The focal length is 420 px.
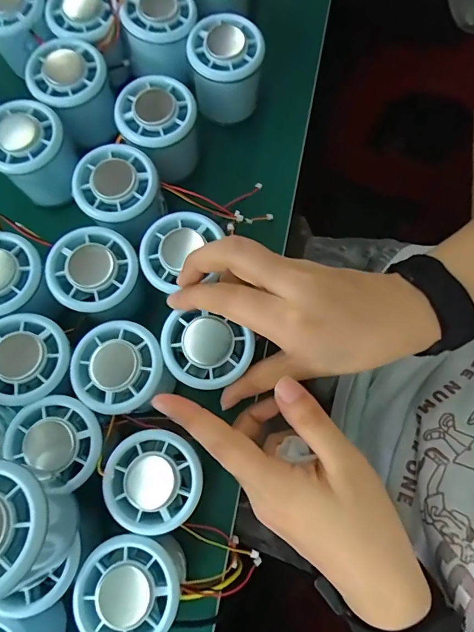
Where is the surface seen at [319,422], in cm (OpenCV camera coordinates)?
(4.6, 6.0, 23.8)

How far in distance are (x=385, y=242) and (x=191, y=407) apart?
0.340m

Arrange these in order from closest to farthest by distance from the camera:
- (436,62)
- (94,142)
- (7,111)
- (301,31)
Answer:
(7,111)
(94,142)
(301,31)
(436,62)

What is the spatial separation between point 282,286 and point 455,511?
18.4cm

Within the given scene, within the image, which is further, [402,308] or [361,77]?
[361,77]

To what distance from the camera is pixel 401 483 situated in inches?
13.21

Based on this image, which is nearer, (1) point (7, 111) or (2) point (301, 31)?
(1) point (7, 111)

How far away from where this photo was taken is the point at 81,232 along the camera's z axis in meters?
0.278

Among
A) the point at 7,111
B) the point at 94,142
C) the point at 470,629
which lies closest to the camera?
the point at 470,629

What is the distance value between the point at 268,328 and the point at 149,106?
0.626 feet

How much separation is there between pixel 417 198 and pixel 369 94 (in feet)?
0.954

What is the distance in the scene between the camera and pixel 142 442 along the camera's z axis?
0.251 m

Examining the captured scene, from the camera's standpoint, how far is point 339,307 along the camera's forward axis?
0.228 metres

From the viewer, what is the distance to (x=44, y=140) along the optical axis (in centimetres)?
29.4

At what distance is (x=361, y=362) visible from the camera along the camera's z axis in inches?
9.51

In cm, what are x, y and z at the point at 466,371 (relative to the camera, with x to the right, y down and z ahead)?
(18.4, 4.5, 33.9)

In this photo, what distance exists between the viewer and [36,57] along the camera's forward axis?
1.017 feet

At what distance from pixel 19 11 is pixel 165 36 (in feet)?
0.380

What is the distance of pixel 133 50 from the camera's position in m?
0.334

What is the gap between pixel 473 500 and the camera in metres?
0.263

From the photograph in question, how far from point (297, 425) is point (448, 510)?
123 mm

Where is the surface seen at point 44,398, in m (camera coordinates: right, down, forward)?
(-0.117, 0.050, 0.255)
